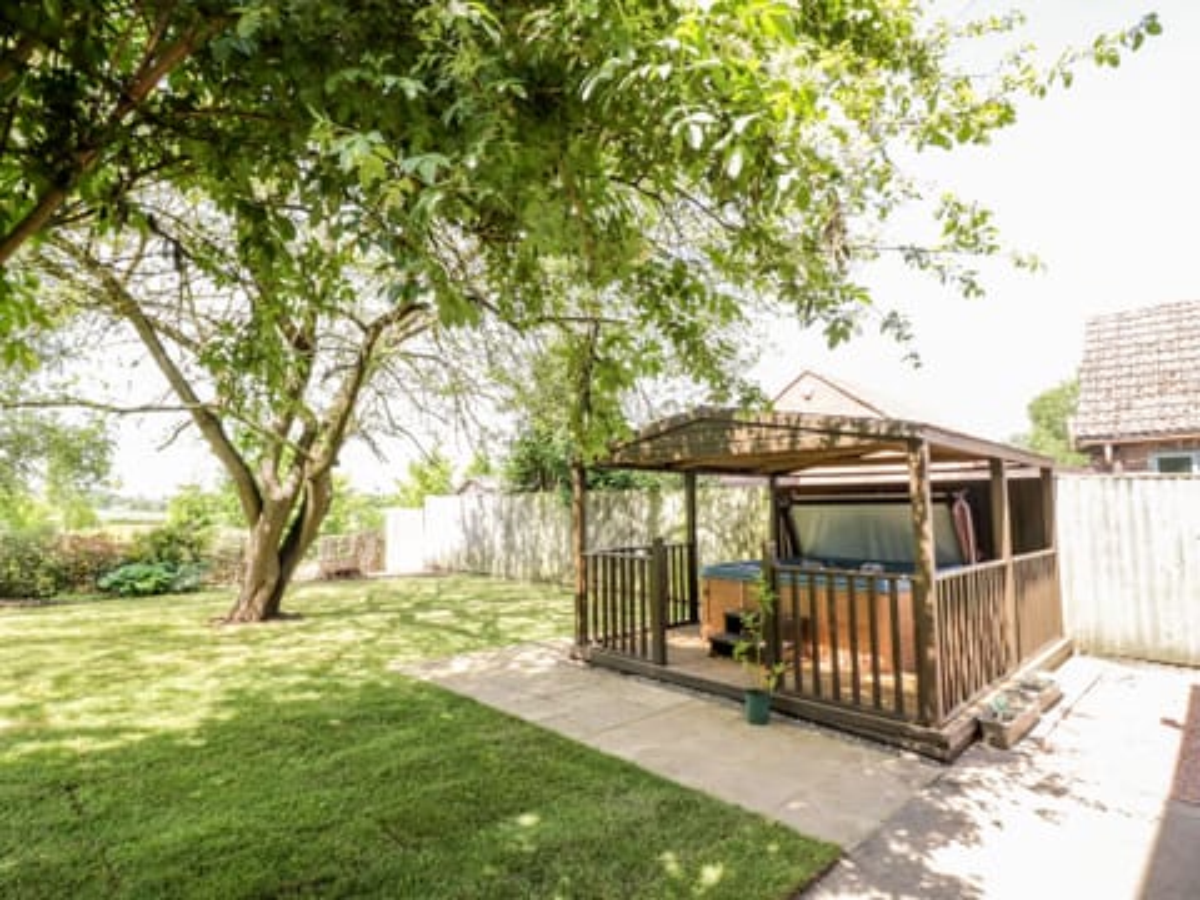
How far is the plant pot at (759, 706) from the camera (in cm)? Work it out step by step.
Opposite edges: (757, 688), (757, 725)
Real size ≈ 26.5 cm
Size in the image = 725 - 688 = 37 px
Focal length ≈ 630 px
Distance = focal length · real size / size in the image = 630 · 26.5 / 37 = 451.2 cm
